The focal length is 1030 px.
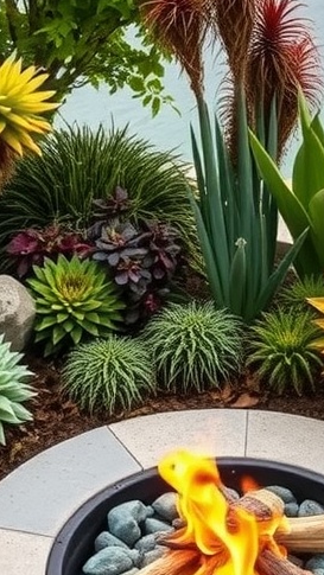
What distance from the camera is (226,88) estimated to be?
14.5 ft

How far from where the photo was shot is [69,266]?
14.5 feet

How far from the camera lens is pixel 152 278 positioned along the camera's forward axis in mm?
4510

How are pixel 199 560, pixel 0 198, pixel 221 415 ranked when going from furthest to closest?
pixel 0 198, pixel 221 415, pixel 199 560

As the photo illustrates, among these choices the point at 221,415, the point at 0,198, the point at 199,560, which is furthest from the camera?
the point at 0,198

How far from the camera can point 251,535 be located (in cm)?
313

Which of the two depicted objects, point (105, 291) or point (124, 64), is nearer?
point (105, 291)

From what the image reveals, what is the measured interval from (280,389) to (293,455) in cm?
46

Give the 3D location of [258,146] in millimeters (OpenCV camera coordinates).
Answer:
(391, -575, 4174)

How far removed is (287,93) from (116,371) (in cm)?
144

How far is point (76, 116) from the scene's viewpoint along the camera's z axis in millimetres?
5662

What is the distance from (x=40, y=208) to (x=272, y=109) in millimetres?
1278

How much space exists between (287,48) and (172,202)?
3.44 feet

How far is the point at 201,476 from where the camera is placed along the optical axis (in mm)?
3346

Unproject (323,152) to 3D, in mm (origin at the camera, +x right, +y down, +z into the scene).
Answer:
(678, -568, 4300)

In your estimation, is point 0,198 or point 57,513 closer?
point 57,513

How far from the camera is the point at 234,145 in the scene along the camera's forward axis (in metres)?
4.43

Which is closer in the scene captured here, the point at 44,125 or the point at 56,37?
the point at 44,125

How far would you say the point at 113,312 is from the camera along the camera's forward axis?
174 inches

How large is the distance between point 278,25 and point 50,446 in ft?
6.41

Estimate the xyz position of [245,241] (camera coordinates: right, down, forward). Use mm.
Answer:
(342, -191, 4236)

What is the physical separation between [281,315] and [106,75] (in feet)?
6.94

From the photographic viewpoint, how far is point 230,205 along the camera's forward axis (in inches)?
173
